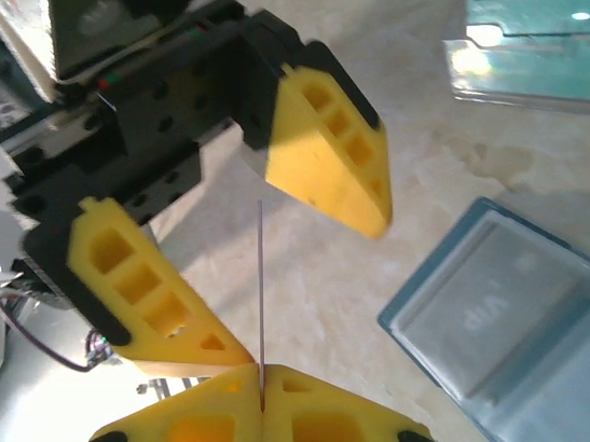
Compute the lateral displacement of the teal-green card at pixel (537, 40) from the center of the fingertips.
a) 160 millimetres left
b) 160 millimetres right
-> b) 160 millimetres right
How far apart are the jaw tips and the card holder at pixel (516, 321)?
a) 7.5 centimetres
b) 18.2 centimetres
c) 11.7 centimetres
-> b) 18.2 centimetres
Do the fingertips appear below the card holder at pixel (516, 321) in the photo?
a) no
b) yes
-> b) yes
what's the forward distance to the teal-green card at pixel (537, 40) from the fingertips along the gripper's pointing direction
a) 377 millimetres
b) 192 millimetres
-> b) 192 millimetres
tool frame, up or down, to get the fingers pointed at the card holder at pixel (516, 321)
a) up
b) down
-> b) down
